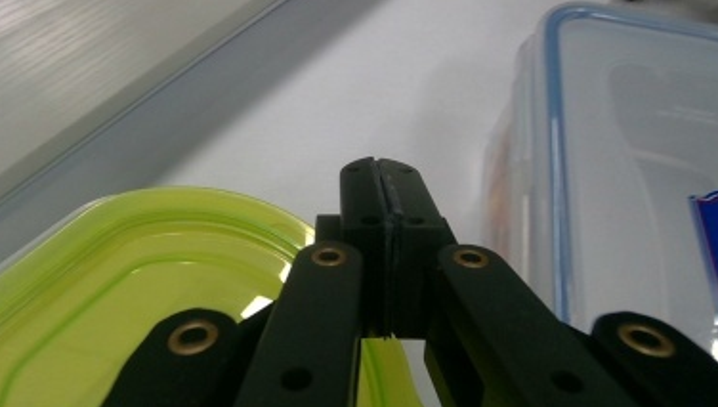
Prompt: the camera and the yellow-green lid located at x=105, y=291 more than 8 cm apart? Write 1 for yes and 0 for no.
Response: 1

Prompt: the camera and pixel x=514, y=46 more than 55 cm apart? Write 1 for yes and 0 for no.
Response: 0

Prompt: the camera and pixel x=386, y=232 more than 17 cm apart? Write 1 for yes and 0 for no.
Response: 0

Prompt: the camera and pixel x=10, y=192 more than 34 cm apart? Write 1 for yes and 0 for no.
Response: 0

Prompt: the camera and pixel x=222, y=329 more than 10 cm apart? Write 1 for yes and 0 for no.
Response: 0

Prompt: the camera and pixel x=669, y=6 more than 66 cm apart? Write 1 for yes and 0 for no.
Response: 0

